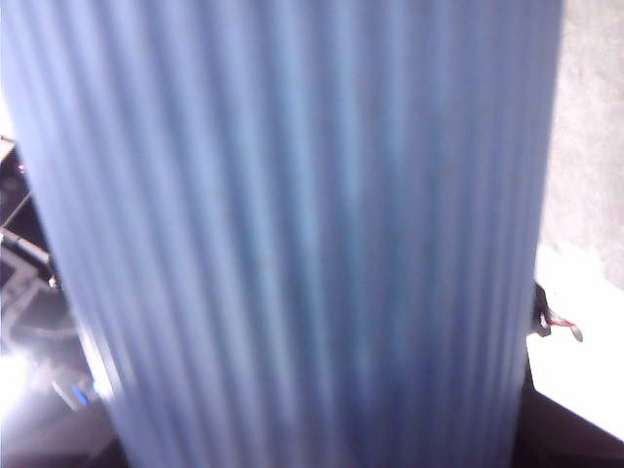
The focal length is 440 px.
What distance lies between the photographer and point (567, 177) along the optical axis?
319mm

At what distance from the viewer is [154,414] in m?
0.06

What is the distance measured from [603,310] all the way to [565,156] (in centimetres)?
12.3

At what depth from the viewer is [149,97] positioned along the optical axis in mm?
47

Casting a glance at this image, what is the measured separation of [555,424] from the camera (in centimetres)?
7.2

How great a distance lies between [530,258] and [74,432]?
77mm

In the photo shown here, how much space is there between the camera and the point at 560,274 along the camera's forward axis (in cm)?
37.5

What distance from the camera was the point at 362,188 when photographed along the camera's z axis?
2.01 inches

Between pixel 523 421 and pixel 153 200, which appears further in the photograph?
pixel 523 421

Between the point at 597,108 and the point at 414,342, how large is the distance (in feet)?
0.90

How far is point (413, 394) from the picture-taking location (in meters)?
0.06

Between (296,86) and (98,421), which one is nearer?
(296,86)

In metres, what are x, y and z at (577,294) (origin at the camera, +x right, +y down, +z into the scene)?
(0.210, 0.051, 0.362)

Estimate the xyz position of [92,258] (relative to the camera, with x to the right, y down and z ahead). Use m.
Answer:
(-0.030, 0.003, 0.058)

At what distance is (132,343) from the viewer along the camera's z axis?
60mm

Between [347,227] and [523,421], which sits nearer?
[347,227]

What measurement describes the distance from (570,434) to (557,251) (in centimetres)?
33.4

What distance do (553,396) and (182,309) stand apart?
54.2cm

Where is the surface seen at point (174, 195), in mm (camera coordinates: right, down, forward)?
(-17, -4, 51)

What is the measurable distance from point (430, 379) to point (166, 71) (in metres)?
0.05

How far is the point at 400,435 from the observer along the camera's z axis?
63 millimetres
